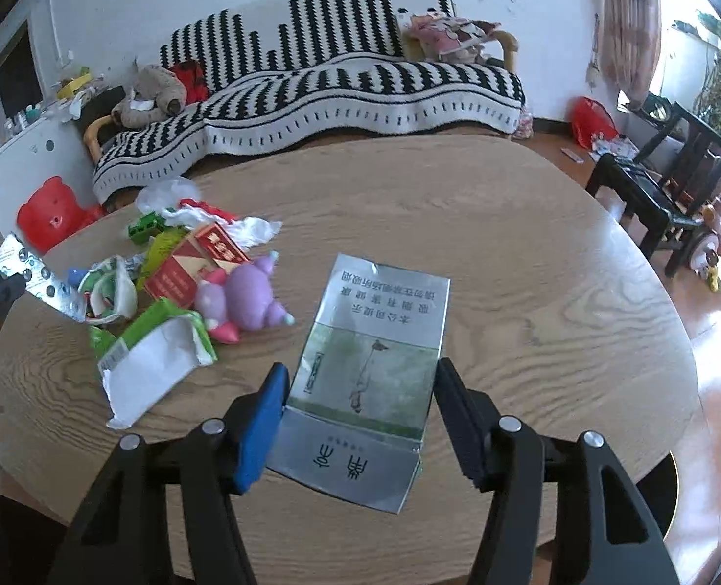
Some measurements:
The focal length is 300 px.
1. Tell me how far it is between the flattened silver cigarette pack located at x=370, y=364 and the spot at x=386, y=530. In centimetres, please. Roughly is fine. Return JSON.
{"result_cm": 11}
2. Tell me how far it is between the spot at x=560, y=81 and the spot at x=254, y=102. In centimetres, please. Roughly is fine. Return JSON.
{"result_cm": 186}
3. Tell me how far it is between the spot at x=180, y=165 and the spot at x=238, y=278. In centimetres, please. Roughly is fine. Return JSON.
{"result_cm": 92}
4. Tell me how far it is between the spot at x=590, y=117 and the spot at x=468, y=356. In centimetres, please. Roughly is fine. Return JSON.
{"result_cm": 215}
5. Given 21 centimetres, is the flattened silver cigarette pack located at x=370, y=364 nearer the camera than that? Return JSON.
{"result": true}
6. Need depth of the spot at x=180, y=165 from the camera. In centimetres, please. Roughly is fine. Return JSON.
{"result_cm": 83}
